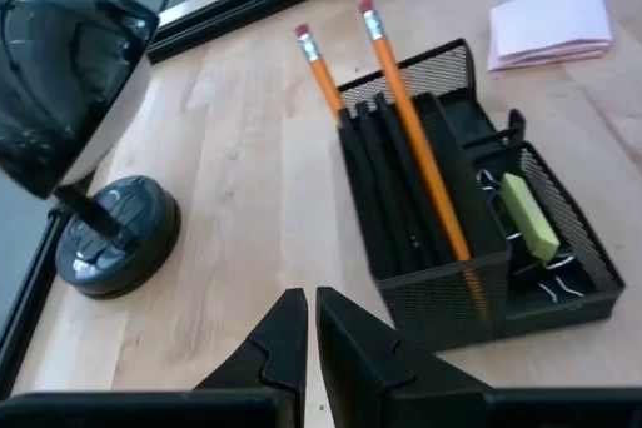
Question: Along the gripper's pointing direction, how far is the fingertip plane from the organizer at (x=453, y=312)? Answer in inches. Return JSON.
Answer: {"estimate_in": 2.9}

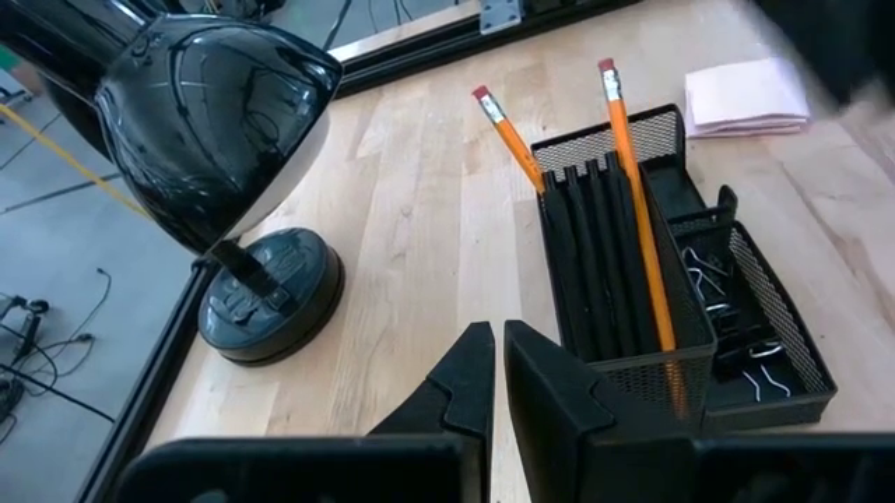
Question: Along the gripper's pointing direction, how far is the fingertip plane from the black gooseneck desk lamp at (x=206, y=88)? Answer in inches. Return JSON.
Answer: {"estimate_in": 4.8}

